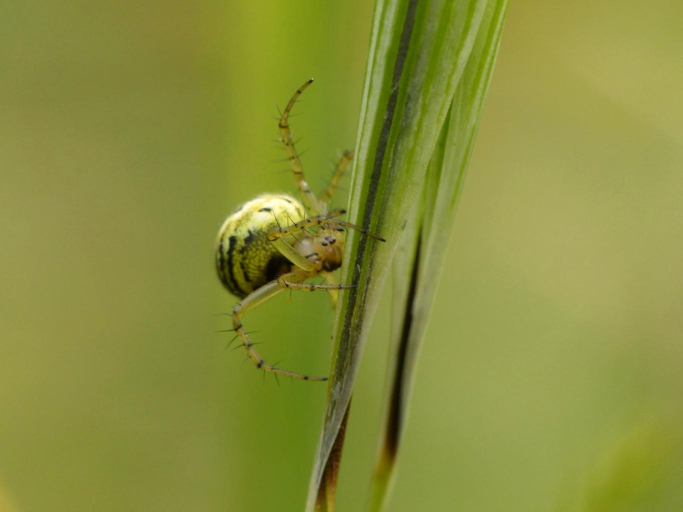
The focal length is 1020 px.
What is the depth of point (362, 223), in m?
0.022
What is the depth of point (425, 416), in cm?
4.0
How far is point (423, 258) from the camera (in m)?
0.022
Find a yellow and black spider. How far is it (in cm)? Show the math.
Location: (281, 244)
Edge pixels: (248, 355), (312, 78)
Size in pixels = √((312 − 248)² + (355 − 78)²) = 284 px
Physical size ≈ 1.1 cm
Distance = focal length × physical size ÷ size in pixels = 1020 × 1.1 ÷ 284 = 4.0 cm
